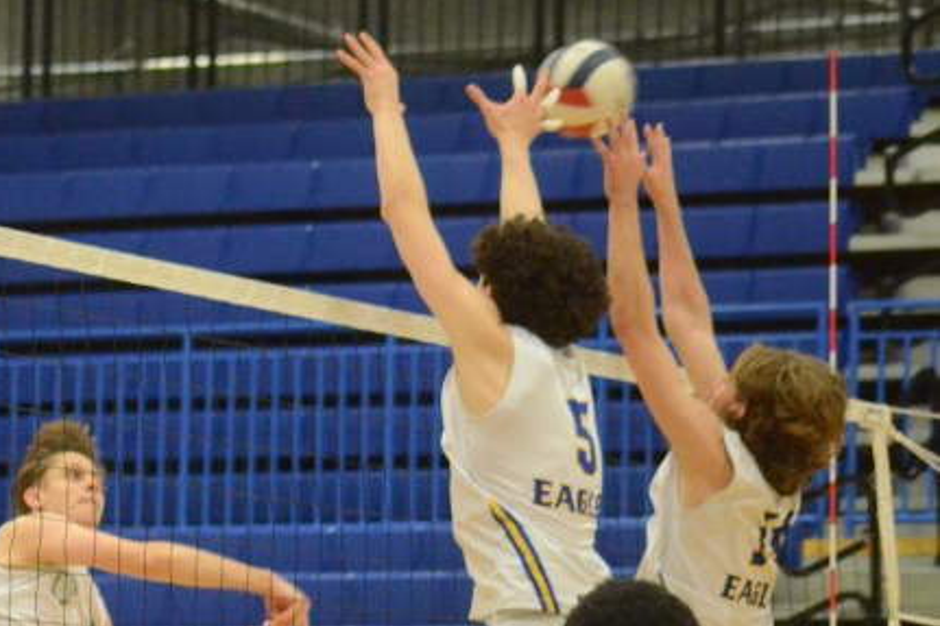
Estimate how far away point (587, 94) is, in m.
7.484
